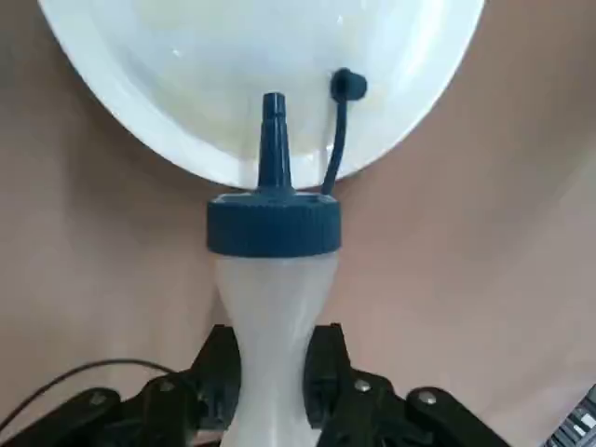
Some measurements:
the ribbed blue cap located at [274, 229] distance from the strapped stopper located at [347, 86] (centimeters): 10.3
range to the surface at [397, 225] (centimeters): 25.6
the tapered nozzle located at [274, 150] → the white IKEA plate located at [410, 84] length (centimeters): 9.8
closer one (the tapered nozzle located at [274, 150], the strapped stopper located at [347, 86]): tapered nozzle
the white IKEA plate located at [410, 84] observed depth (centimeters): 18.3
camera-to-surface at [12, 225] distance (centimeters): 16.4
